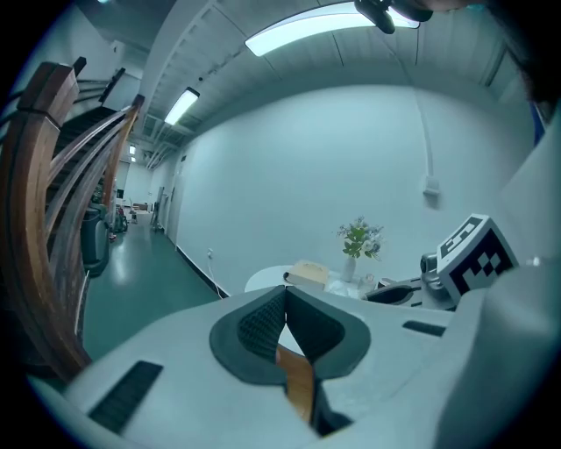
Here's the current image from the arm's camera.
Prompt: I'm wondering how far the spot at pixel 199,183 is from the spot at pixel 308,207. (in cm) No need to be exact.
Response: Best guess: 164 centimeters.

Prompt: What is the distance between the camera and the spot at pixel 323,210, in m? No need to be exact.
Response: Somewhere near 0.78 meters.

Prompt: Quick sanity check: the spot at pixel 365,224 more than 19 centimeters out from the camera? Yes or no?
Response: yes

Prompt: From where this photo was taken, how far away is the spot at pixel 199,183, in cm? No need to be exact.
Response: Close to 165 centimeters.

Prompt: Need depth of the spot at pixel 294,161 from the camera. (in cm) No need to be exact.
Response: It's roughly 91 centimeters from the lens.

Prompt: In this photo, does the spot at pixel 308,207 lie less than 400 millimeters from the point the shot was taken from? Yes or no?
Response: no

